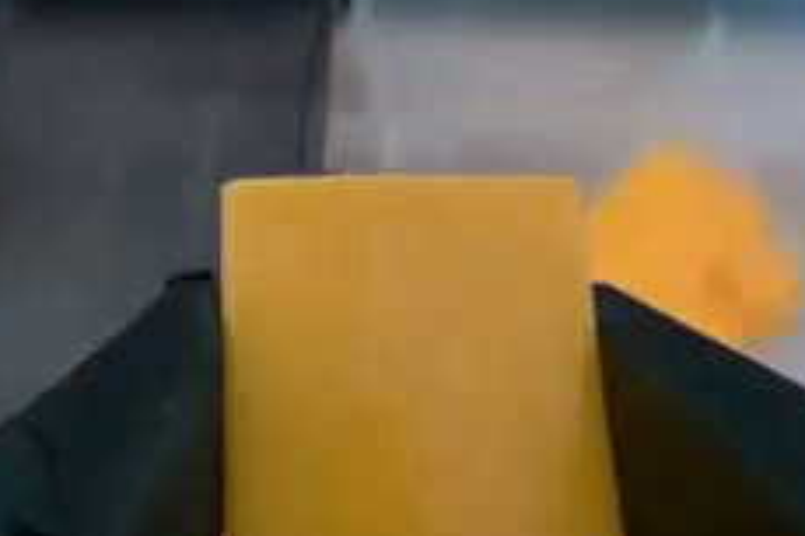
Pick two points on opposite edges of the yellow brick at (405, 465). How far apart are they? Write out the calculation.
True size ~ 3.0 cm
Edge pixels: (224, 468), (609, 463)
Apparent size = sqrt((609 - 224)**2 + (468 - 463)**2) = 385 px
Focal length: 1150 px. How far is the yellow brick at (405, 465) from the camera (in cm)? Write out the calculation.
Distance = focal length * true size / apparent size = 1150 * 3.0 / 385 = 9.0 cm
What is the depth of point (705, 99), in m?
0.405
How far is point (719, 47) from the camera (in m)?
0.421
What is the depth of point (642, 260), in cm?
31.8
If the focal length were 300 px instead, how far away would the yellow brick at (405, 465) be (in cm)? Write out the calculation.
Distance = focal length * true size / apparent size = 300 * 3.0 / 385 = 2.3 cm
